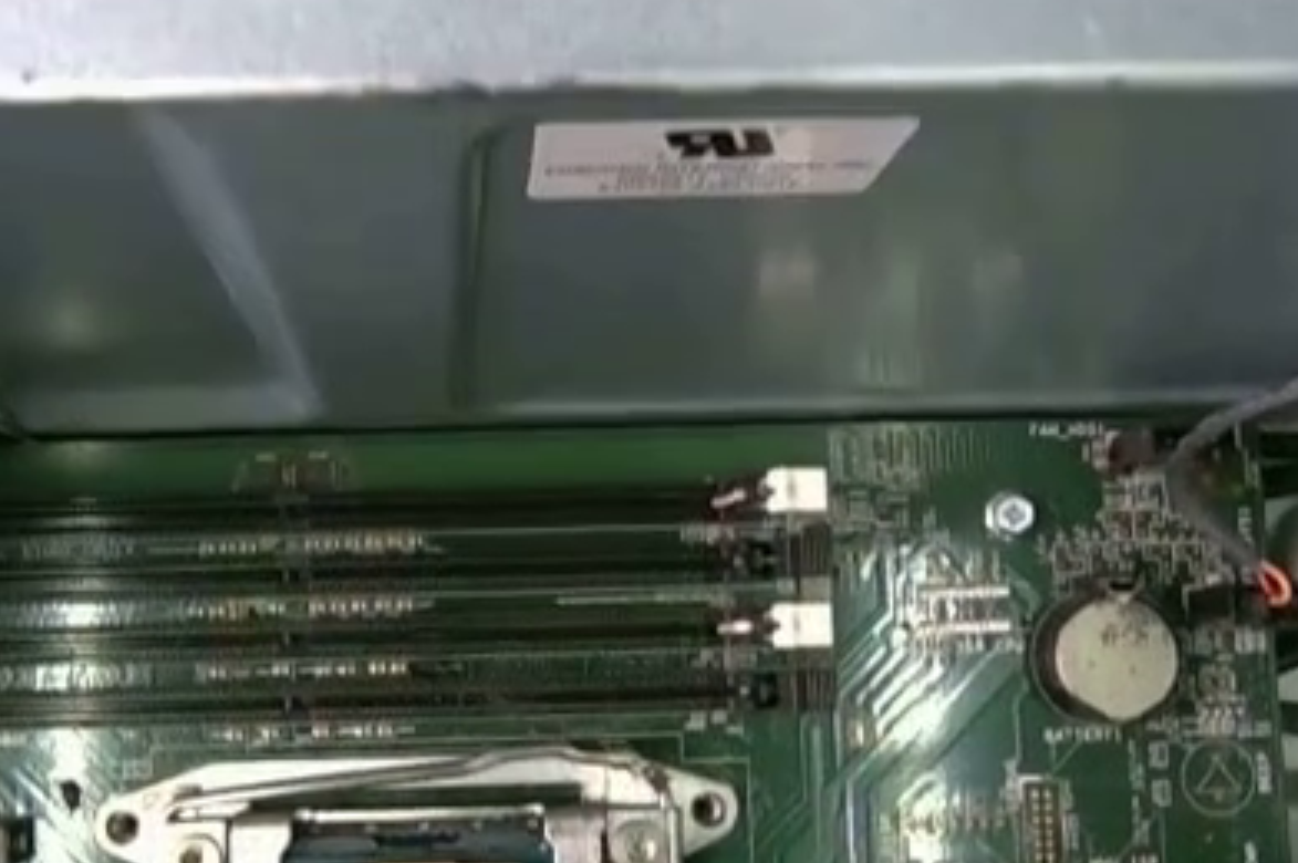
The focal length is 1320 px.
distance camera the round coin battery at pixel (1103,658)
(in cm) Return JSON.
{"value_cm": 20.9}
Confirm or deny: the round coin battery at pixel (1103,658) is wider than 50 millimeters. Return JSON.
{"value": false}
